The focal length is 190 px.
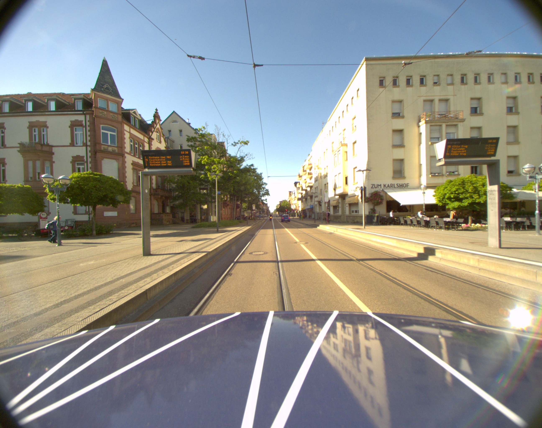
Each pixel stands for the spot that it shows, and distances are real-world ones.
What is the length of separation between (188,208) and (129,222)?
13473 mm

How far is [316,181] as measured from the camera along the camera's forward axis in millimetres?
42456

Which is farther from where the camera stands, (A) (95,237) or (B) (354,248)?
(A) (95,237)

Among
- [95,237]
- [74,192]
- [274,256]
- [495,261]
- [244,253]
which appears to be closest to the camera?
[495,261]

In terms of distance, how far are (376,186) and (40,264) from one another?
24956mm

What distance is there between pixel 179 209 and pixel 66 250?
29.0 m

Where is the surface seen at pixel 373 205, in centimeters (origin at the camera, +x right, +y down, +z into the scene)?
(1127, -112, 2116)

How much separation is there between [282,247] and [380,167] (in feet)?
58.4

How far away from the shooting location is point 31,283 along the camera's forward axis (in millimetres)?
4569

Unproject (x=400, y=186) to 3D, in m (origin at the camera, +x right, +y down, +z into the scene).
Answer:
(14.25, -3.30, 21.17)

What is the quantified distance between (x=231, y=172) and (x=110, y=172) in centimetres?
1391

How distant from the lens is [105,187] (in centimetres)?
1471

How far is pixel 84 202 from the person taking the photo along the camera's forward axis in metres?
14.4

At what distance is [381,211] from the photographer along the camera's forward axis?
21.2m

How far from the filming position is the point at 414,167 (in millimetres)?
21084

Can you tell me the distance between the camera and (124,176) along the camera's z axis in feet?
77.9

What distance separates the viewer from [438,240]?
29.6 feet

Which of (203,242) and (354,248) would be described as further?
(203,242)

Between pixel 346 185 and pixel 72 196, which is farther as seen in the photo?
pixel 346 185

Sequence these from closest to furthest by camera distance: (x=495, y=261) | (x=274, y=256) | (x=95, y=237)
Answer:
(x=495, y=261), (x=274, y=256), (x=95, y=237)

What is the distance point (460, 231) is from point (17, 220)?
143 ft

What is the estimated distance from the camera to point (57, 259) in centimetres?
763

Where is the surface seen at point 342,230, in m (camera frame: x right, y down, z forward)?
(5.25, 1.05, 14.14)
